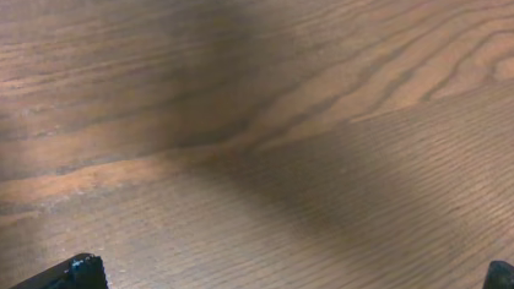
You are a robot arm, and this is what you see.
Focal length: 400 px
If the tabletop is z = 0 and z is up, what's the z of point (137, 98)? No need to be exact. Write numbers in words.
zero millimetres
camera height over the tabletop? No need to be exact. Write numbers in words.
two hundred sixty-nine millimetres
